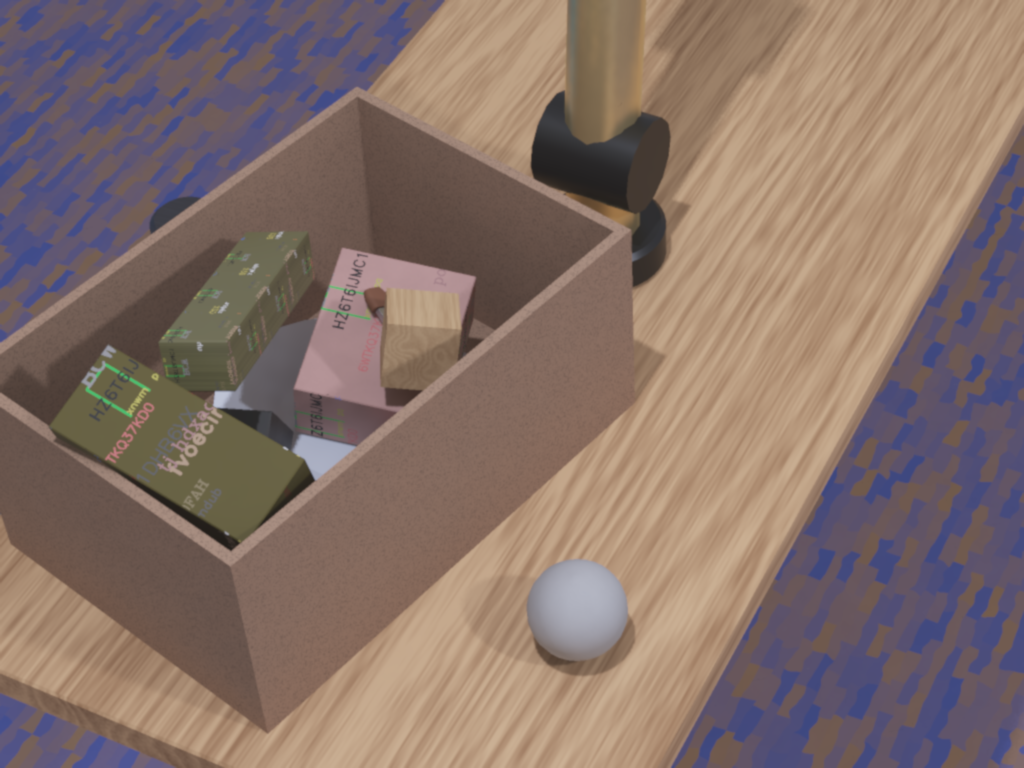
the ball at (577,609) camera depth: 1.44 m
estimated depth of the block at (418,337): 1.51 m
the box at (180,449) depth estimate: 1.39 m
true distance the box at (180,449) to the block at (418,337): 0.20 m
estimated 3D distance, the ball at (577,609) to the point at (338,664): 0.17 m
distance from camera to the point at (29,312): 3.15 m
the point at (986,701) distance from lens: 2.60 m
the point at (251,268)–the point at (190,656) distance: 0.26 m
